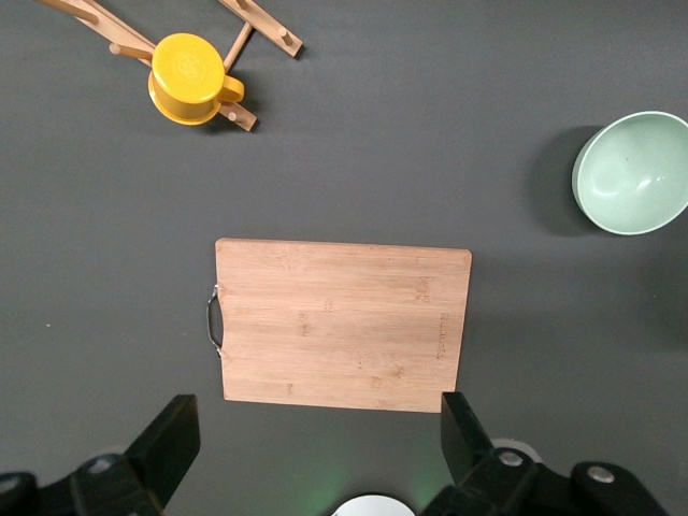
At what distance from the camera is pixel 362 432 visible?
622 mm

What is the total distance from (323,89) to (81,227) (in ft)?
1.217

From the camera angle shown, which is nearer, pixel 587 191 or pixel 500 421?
pixel 587 191

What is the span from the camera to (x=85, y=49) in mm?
499

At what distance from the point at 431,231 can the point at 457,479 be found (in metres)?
0.437

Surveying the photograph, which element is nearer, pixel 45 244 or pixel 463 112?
pixel 463 112

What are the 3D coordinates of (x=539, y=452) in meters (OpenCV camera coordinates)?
(0.288, 0.285, 0.621)

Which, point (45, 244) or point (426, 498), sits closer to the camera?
point (45, 244)

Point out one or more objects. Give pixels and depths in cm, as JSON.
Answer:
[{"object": "wooden cutting board", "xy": [341, 325], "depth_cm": 56.7}]

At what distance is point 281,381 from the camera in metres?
0.595

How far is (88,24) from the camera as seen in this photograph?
1.399ft

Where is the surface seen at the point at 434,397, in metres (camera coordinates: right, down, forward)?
(0.125, 0.192, 0.592)

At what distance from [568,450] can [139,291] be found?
2.190 feet

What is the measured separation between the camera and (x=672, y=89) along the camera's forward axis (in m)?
0.484

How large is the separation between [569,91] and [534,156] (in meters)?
0.081

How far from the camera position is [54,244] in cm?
56.5

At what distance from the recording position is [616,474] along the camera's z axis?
9.5cm

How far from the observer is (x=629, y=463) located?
0.620 meters
